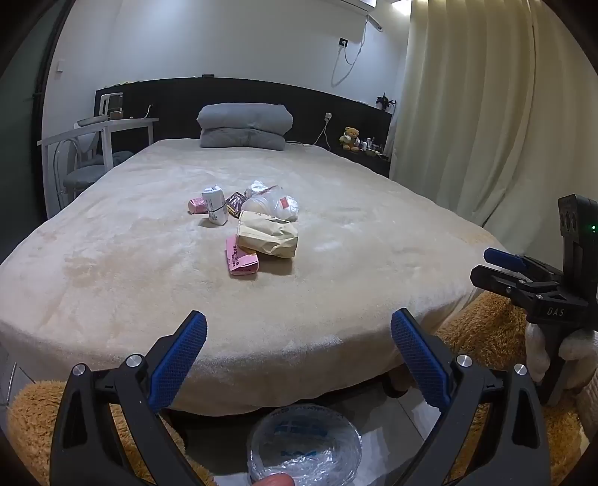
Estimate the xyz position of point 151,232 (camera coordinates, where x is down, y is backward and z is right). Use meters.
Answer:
(-0.028, -0.321, -0.242)

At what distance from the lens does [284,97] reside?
1764 millimetres

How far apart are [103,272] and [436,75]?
2394mm

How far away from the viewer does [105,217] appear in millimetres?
353

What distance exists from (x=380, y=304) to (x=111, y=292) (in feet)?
1.23

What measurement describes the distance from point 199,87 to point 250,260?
6.513ft

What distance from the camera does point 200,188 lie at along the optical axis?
0.55 meters

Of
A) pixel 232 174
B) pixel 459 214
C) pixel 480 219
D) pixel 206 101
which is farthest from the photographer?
pixel 206 101

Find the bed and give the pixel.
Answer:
(111,261)

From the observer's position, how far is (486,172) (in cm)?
101.4

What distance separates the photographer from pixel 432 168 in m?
1.62

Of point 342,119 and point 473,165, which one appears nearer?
point 473,165

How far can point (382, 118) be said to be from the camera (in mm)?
2167

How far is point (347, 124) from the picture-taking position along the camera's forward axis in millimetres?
2082

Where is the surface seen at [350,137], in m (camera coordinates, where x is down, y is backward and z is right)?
(-1.122, -2.071, 0.503)

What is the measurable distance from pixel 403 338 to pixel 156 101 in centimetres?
223.9

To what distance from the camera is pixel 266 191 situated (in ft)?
1.31

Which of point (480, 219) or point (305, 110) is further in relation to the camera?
point (305, 110)
